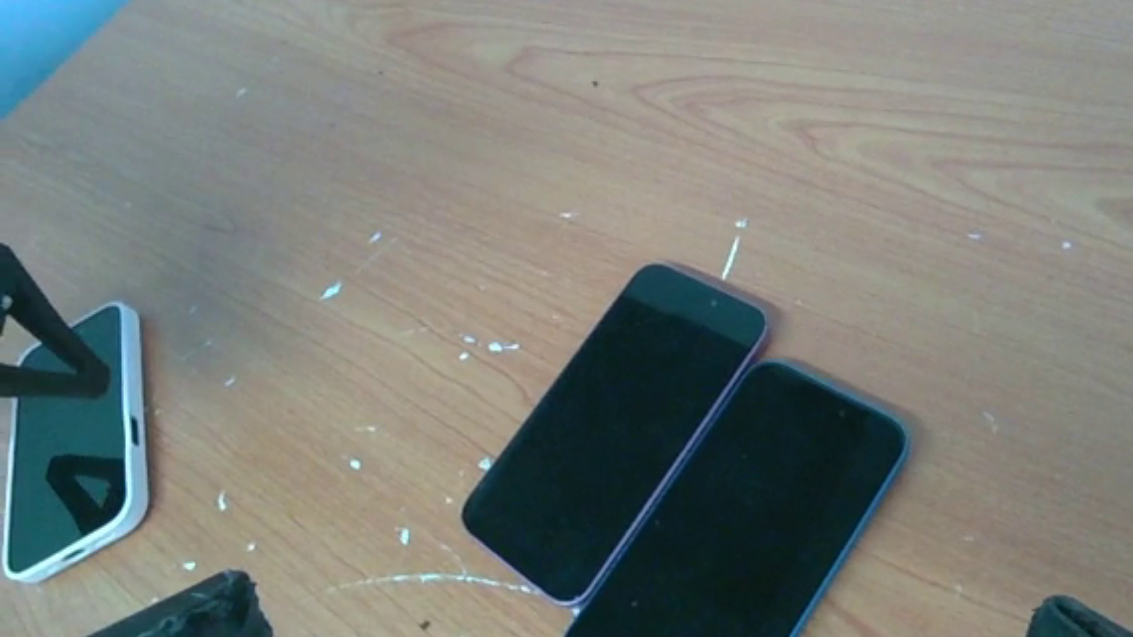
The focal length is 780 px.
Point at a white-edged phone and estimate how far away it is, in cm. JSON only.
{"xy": [76, 492], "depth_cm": 38.5}
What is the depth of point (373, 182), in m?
0.456
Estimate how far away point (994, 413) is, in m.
0.294
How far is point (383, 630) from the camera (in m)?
0.320
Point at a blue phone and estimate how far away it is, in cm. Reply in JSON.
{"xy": [697, 614], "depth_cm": 28.1}
